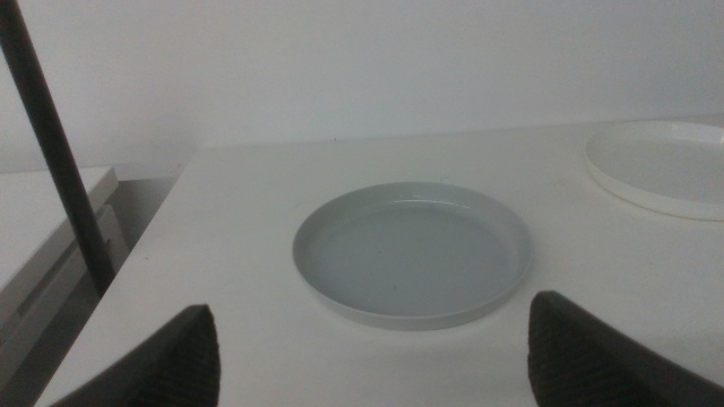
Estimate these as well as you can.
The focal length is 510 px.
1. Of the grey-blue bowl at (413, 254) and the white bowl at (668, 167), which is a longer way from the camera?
The white bowl, by depth.
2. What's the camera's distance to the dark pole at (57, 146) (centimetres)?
Depth: 39.9 cm.
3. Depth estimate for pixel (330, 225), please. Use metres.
Looks like 0.449 m.
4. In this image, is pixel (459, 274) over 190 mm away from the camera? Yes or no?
yes
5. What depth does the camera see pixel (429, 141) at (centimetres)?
61.0 cm, roughly.
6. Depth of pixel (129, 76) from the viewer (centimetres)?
Its depth is about 58.7 cm.
